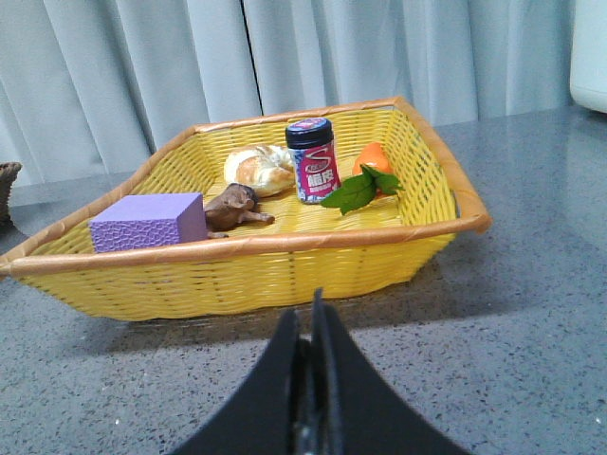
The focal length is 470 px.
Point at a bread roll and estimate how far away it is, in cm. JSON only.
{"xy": [260, 166], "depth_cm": 49.6}
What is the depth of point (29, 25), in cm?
71.8
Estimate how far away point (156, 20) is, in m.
0.71
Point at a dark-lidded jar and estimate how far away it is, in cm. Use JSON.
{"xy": [310, 142], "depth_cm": 45.1}
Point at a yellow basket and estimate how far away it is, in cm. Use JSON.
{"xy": [370, 248], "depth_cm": 25.8}
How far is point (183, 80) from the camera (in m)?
0.75
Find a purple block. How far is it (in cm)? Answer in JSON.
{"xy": [146, 220], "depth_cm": 30.8}
